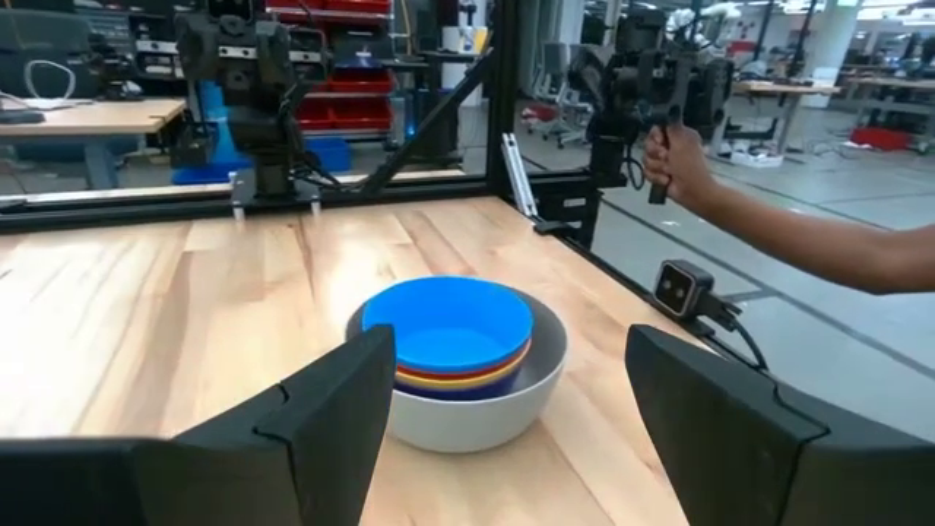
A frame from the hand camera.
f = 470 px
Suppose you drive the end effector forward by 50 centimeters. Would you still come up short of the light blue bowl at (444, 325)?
No

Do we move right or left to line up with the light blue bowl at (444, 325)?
For the light blue bowl at (444, 325), it's left.

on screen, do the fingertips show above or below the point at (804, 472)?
The fingertips appear above the point at (804, 472) in the frame.

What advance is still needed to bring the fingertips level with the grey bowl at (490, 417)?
Around 0.139 meters to go.

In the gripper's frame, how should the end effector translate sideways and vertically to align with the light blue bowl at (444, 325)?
The gripper should go 0.032 meters to the left and 0.116 meters down.

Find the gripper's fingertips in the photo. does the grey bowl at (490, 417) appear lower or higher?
In the photo, the grey bowl at (490, 417) appears lower than the gripper's fingertips.

